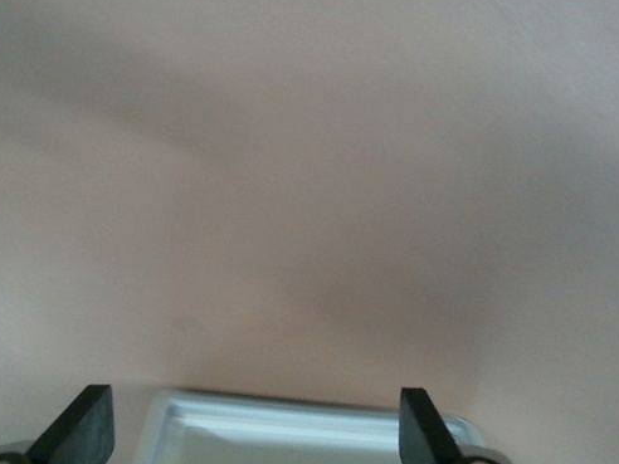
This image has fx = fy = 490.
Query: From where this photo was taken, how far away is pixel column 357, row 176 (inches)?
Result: approximately 13.1 inches
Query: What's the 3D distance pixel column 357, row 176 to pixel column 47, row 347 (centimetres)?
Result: approximately 30.8 centimetres
